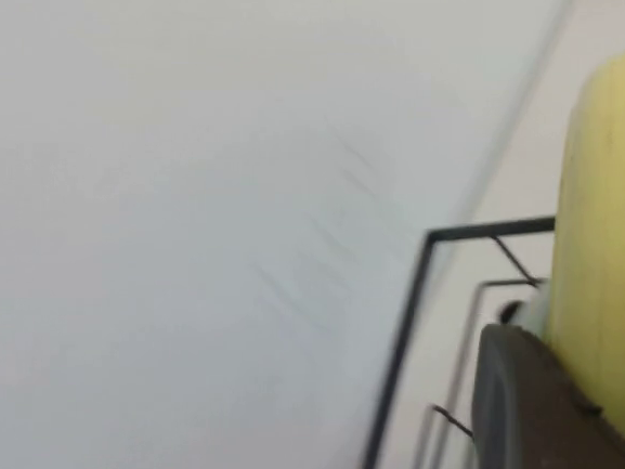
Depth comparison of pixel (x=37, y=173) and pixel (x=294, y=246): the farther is pixel (x=294, y=246).
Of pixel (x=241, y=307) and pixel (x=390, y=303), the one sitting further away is pixel (x=390, y=303).
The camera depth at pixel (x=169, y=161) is 40 cm.
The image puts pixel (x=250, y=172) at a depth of 43 cm.
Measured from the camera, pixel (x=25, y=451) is 35 cm away.
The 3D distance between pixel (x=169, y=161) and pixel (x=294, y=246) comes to 11 cm.
